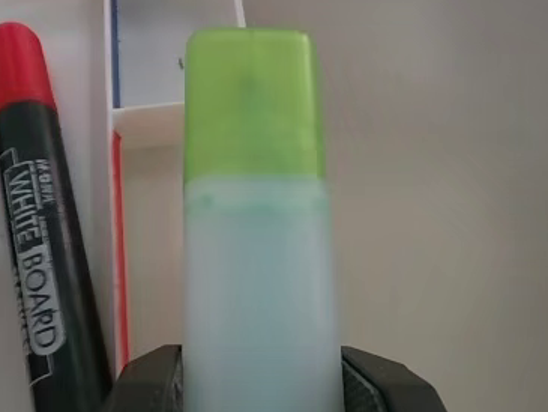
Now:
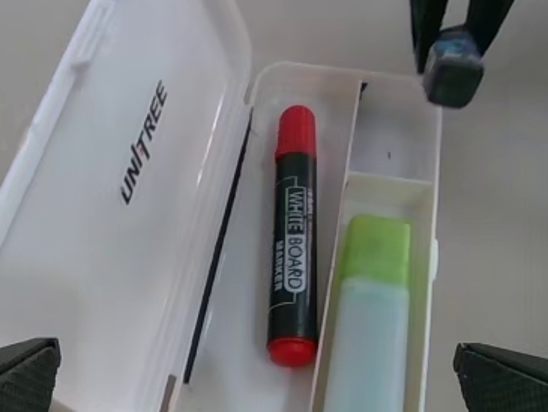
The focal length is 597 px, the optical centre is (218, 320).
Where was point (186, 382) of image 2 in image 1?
out of view
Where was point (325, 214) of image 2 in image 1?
[94, 190]
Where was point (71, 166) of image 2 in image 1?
out of view
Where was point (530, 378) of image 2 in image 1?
on the gripper
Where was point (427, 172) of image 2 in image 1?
hidden
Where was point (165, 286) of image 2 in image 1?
out of view
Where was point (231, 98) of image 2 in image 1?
out of view
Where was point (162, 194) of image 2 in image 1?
out of view
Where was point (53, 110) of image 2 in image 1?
out of view
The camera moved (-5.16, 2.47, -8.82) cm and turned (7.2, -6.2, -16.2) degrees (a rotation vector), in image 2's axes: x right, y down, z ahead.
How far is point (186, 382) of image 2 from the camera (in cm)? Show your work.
In image 1: out of view, so can't triangulate
Depth ≈ 21.4 cm
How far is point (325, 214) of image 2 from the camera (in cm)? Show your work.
In image 1: (94, 190)
Lens distortion: small
Corrected for the turn = (94, 190) rotated by (-7.2, 6.2, 16.2) degrees = (191, 248)
Shift in x = 191 − 325 = -134 px
Pixels from centre = 191 − 218 = -27 px
Depth = (focal length × move right − pixels from centre × move ahead) / shift = (597 × (-5.16) − (-27) × (-8.82)) / (-134) = (-3080.52 − 238.14) / (-134) = -3318.66 / (-134) = 24.8 cm
